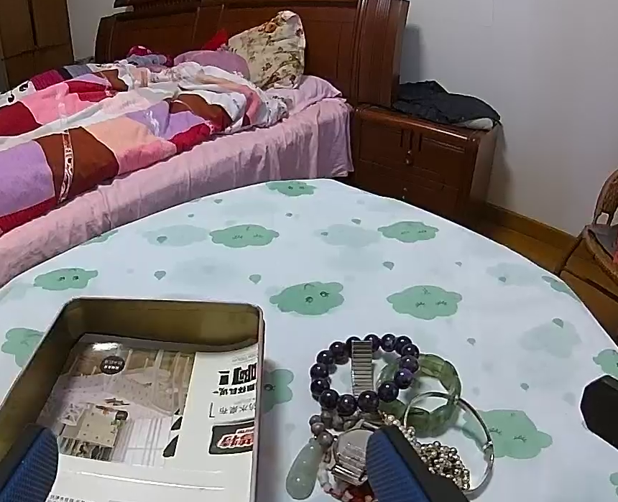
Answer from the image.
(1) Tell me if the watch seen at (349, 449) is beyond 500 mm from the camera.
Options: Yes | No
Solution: No
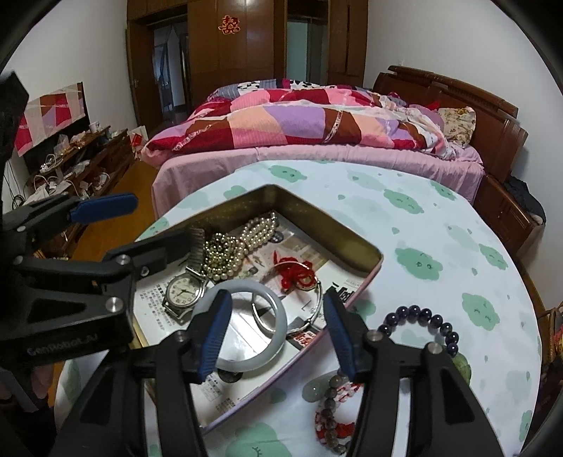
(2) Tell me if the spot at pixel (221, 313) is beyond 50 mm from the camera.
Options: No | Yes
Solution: Yes
